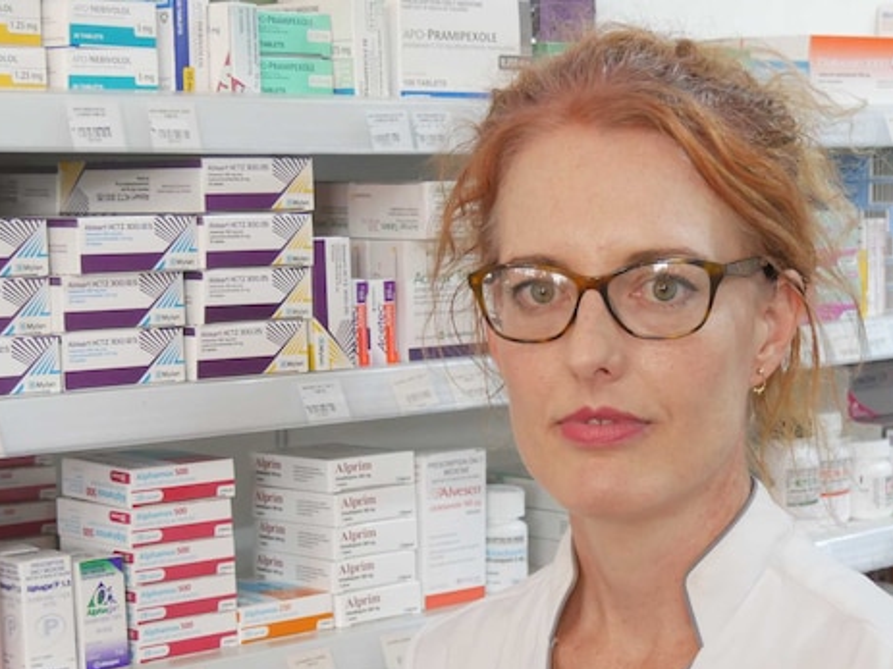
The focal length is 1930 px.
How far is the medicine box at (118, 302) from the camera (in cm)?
246.9
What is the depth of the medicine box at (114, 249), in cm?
246.9
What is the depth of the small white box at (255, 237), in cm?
258.8
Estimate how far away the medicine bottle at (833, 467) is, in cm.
337.7
